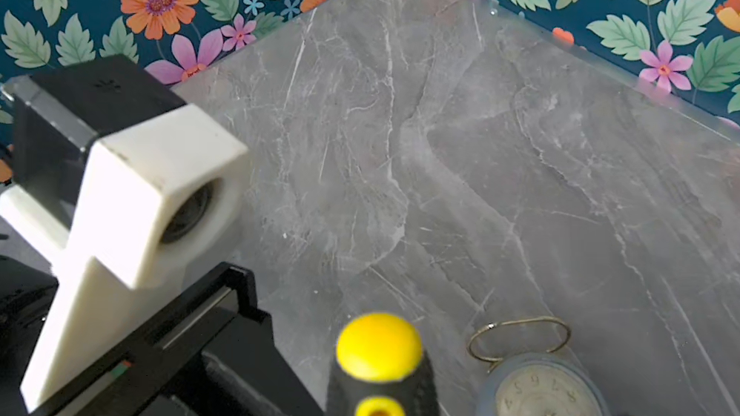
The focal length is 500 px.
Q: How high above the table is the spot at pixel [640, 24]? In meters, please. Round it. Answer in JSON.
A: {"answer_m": 0.04}
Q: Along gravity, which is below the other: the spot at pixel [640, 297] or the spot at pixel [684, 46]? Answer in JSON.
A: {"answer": "spot at pixel [640, 297]"}
